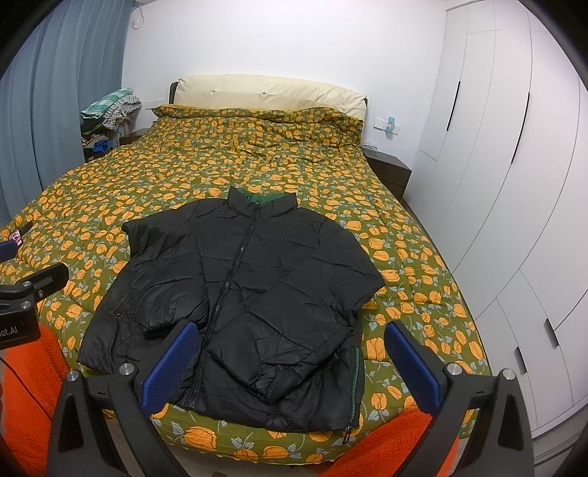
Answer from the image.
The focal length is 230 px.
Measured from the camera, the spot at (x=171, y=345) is 0.09 m away.
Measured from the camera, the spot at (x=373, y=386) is 0.31 m away.
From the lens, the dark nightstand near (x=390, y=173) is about 1.64 m away.
